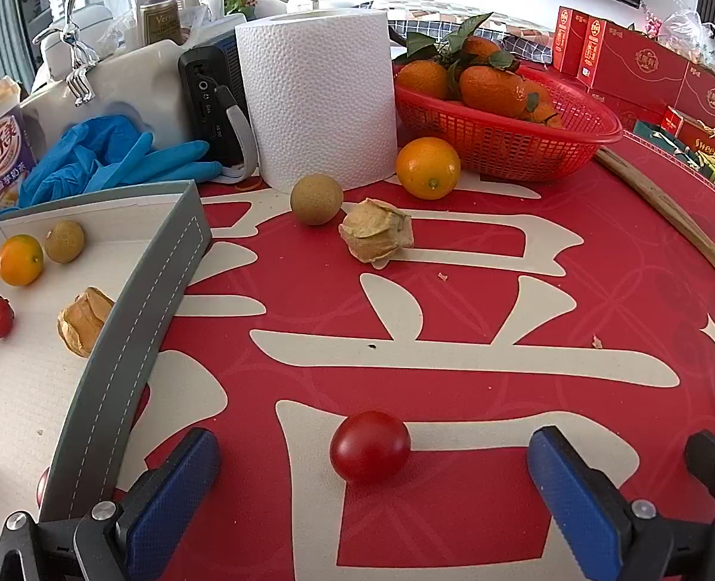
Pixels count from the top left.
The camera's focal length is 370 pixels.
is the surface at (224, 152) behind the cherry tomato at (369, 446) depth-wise Yes.
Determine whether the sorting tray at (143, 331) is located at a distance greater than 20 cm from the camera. No.
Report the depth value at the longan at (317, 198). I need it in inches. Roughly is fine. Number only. 7
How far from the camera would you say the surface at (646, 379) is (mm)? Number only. 116
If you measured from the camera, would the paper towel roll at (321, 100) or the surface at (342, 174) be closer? paper towel roll at (321, 100)
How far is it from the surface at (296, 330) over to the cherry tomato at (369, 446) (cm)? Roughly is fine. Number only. 6
